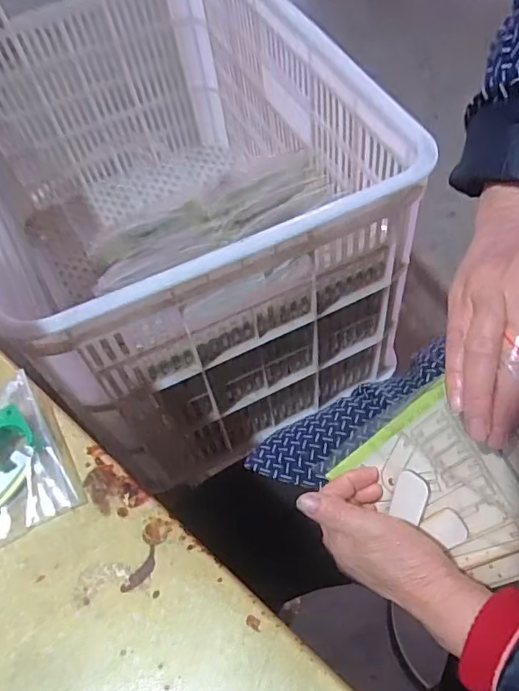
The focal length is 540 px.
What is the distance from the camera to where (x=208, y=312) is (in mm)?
522

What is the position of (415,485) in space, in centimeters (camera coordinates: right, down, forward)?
(11.4, 10.3, 37.1)

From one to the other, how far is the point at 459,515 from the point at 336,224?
280 millimetres

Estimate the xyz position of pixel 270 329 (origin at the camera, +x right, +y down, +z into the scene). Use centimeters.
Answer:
(1.5, -0.8, 58.4)

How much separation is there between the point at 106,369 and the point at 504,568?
1.242 feet

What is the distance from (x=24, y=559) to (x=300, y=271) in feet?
1.209

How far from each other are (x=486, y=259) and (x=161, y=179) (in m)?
0.825

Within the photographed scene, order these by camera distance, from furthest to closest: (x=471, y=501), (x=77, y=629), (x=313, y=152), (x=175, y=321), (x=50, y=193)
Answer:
(x=50, y=193)
(x=313, y=152)
(x=175, y=321)
(x=471, y=501)
(x=77, y=629)

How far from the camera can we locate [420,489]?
368mm

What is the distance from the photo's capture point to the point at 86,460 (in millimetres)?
268

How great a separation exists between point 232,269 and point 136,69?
620mm

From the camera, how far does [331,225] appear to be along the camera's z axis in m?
0.511

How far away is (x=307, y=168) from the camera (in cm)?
72.3

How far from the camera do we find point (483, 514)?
0.330m

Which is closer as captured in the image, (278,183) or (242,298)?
(242,298)

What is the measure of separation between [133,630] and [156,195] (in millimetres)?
901

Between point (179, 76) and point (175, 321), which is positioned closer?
point (175, 321)

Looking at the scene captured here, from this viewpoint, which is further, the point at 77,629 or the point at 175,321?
the point at 175,321

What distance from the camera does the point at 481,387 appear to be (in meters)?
0.281

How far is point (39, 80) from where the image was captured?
0.934 metres

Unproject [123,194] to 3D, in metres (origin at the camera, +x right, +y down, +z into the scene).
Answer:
(-0.219, -0.229, 1.038)

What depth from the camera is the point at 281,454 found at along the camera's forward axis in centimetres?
46.8

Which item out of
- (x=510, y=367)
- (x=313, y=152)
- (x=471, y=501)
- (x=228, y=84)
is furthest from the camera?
(x=228, y=84)
